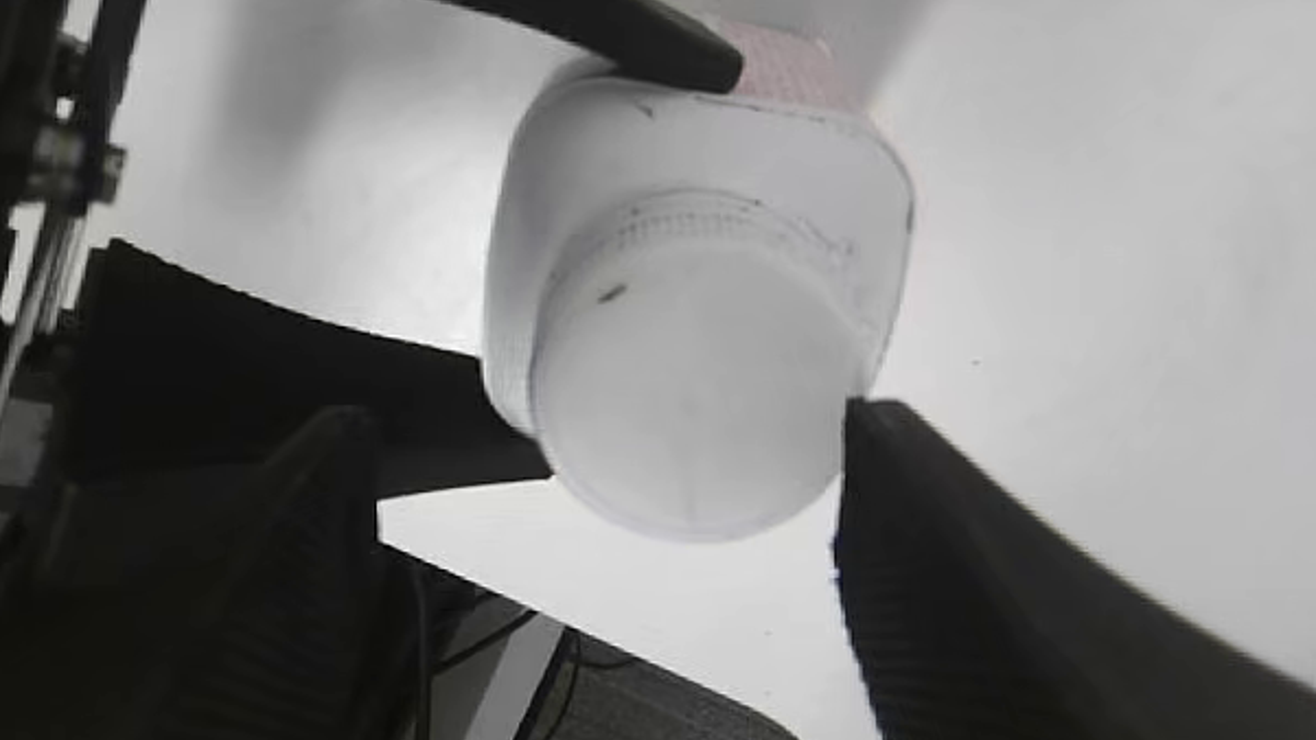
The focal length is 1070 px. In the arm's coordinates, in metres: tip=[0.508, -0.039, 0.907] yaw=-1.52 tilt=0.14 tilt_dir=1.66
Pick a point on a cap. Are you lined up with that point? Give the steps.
Cap: at (693, 399)
Going straight down, the gripper lands at: (611, 479)
Gap right in the image ≈ 0.009 m
Gap up in the image ≈ 0.010 m
Image right, in the arm's axes = (cos(yaw), sin(yaw)) = (cos(-1.52), sin(-1.52)) = (0.051, -0.999)
Image up, in the arm's axes = (-sin(yaw), cos(yaw)) = (0.999, 0.051)
Move = gap right × image right + gap up × image up = 0.009 × (0.051, -0.999) + 0.010 × (0.999, 0.051) = (0.010, -0.008) m
Goal = tip + move = (0.508, -0.039) + (0.010, -0.008) = (0.518, -0.047) m
Length of the move = √(0.010² + (-0.008)²) = 0.013 m
Lined up (within 0.02 m)? 0.013 < 0.02, so yes
